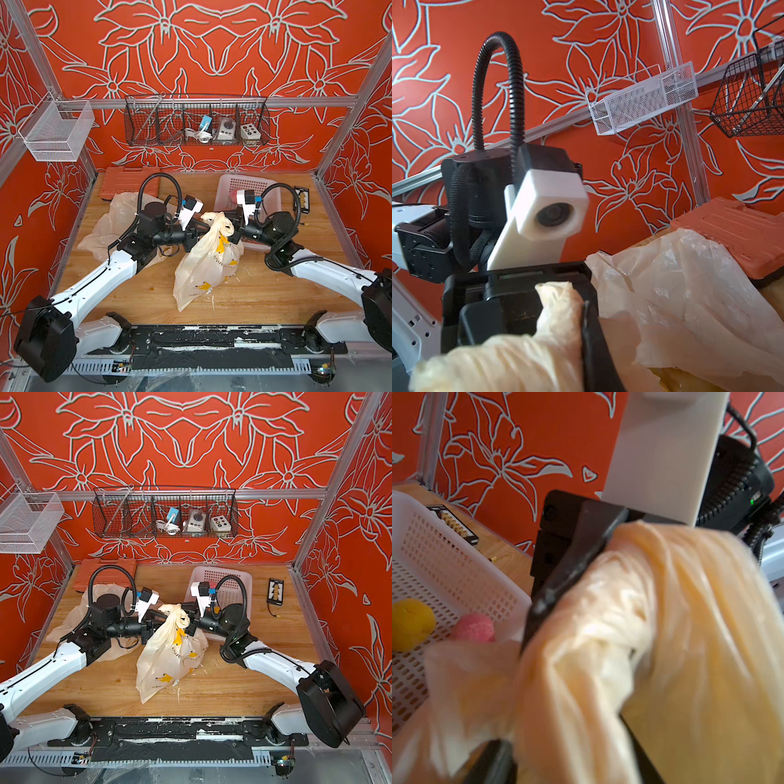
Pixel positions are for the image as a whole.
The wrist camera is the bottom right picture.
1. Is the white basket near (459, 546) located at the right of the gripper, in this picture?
no
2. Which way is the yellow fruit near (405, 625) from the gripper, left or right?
I'm going with left.
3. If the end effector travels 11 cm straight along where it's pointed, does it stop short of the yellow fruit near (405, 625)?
yes
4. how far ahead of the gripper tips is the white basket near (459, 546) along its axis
0.332 m from the fingertips.
